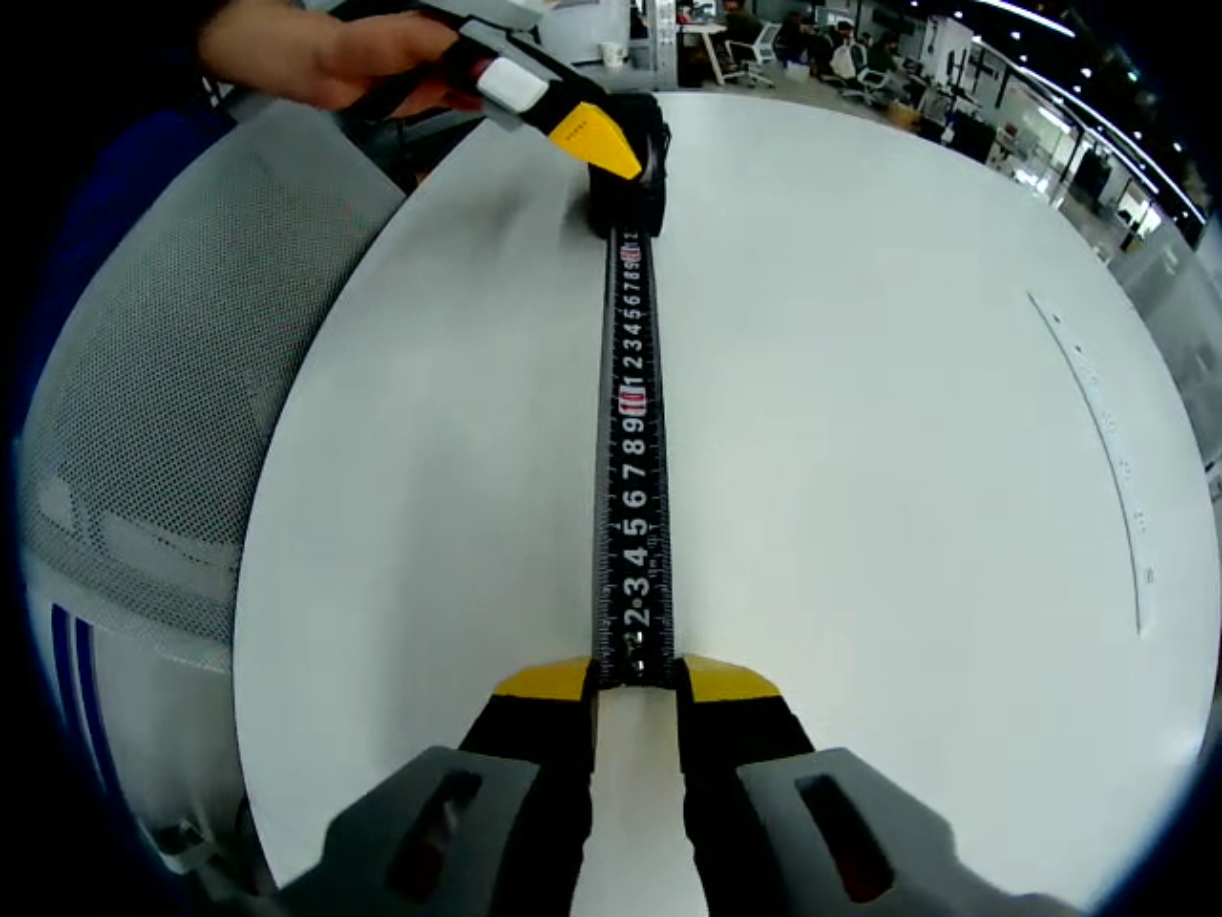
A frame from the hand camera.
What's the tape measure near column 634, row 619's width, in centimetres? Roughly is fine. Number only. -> 2
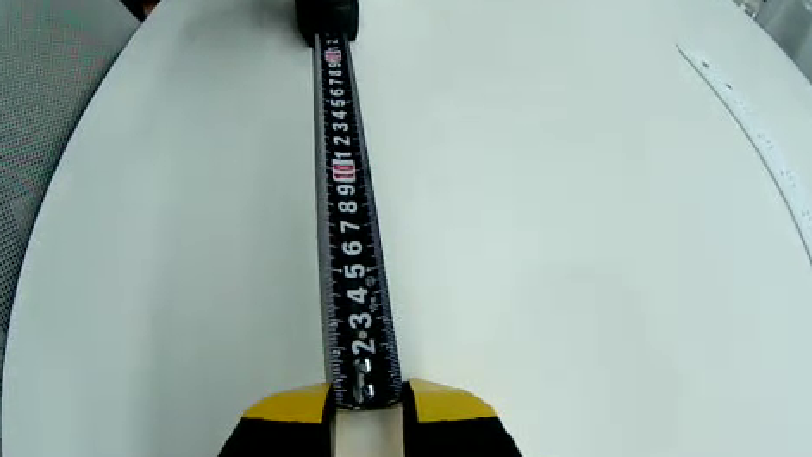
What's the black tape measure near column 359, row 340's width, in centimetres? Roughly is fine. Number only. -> 2
